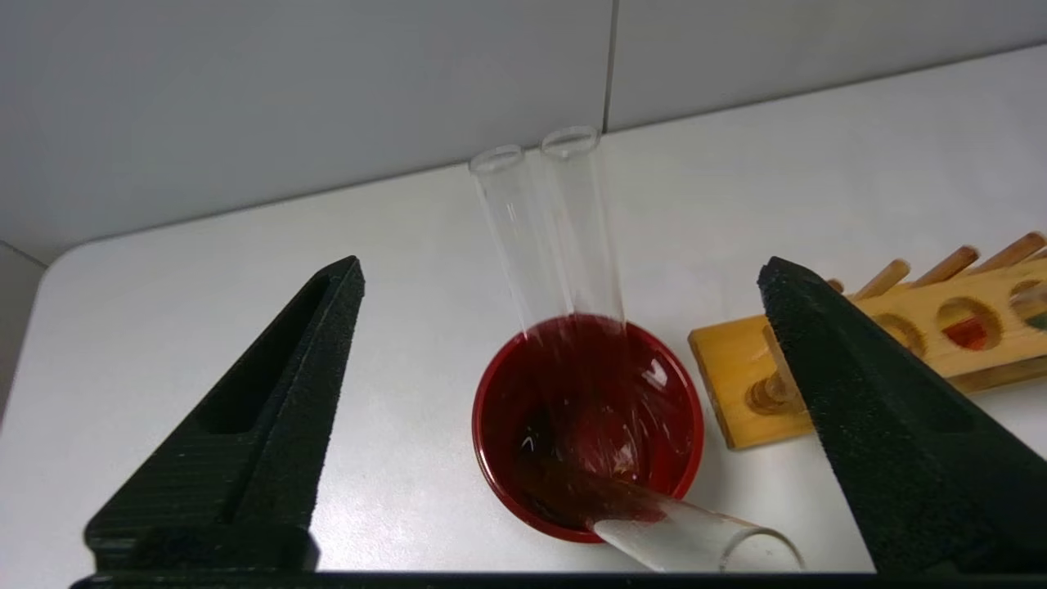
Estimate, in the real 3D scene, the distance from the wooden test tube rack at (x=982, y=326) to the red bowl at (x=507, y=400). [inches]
approximately 7 inches
